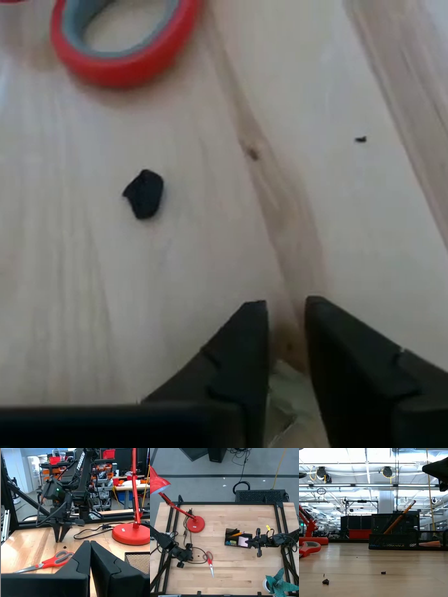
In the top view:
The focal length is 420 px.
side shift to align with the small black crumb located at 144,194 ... 35 mm left.
